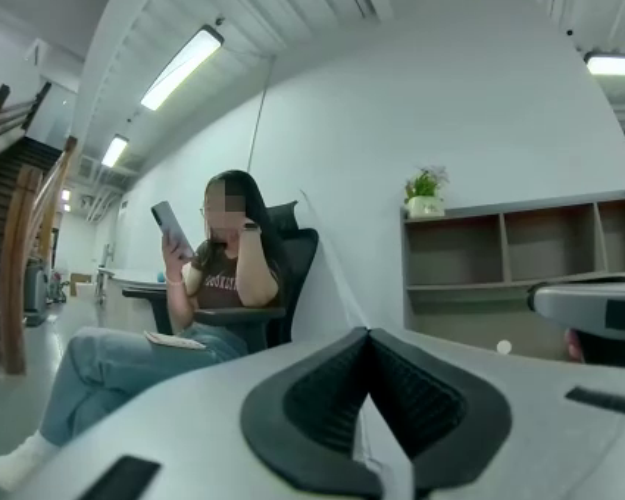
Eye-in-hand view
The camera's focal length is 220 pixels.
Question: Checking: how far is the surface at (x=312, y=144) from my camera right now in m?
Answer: 1.16 metres

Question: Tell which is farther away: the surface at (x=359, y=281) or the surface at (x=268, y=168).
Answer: the surface at (x=268, y=168)

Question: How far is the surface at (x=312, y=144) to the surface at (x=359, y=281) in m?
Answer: 0.79 metres

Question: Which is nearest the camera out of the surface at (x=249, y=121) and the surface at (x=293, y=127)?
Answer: the surface at (x=293, y=127)

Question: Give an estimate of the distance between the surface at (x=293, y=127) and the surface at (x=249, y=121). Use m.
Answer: 0.54 metres

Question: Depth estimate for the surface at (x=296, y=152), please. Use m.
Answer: 1.22 metres

